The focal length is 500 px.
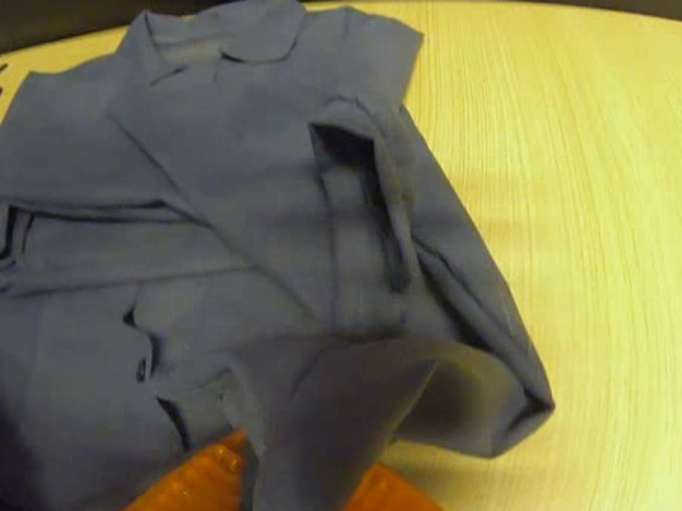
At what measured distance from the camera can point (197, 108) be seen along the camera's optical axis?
37.7 cm

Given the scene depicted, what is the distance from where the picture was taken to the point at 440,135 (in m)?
0.331

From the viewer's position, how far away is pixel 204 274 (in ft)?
0.895

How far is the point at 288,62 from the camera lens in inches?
15.76

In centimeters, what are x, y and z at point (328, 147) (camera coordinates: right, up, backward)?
(-0.5, 6.2, -24.0)

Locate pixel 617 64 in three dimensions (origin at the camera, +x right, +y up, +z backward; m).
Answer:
(0.257, 0.186, -0.354)

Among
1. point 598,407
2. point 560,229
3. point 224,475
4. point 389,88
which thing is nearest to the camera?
point 224,475

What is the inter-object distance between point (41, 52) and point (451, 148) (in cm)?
61.6

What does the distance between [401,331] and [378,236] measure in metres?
0.055

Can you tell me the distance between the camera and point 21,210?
1.020 ft

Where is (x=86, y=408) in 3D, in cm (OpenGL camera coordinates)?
(-13.4, -9.8, -22.5)

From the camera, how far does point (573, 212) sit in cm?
27.5

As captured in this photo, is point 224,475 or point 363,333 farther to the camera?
point 363,333

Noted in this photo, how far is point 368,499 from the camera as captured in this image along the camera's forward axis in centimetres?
9.9

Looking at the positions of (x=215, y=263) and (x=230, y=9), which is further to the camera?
(x=230, y=9)

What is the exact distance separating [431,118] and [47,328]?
313 millimetres

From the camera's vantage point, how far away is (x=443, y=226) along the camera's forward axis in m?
0.265

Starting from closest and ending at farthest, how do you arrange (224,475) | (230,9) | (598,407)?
(224,475) < (598,407) < (230,9)

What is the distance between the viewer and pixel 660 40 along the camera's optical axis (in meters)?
0.369

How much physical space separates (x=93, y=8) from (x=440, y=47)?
428 millimetres

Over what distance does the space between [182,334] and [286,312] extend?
5.9 centimetres

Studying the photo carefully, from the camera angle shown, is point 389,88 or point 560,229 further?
point 389,88

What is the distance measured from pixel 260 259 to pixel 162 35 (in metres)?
0.377
